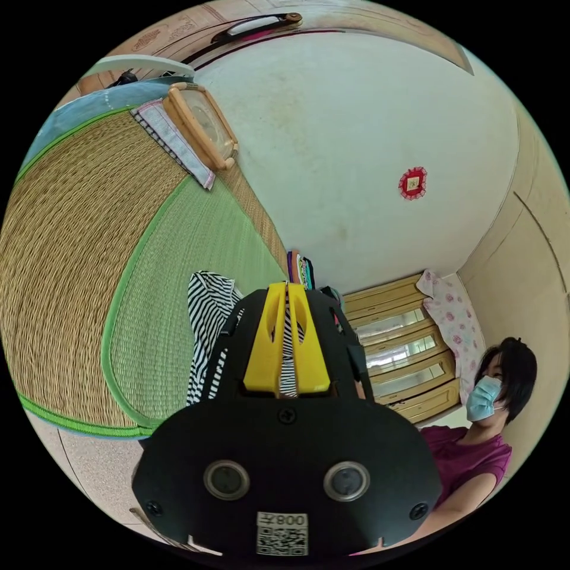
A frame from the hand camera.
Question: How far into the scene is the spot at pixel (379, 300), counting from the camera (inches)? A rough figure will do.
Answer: 108 in

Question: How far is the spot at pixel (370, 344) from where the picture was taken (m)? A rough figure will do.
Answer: 2.55 m

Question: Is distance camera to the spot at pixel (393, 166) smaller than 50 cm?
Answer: no

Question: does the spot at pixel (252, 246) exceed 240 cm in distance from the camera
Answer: no

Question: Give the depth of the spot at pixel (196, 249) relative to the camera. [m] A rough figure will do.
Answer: 0.51 m

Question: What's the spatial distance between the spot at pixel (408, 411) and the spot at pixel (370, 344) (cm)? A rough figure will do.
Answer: 136 cm

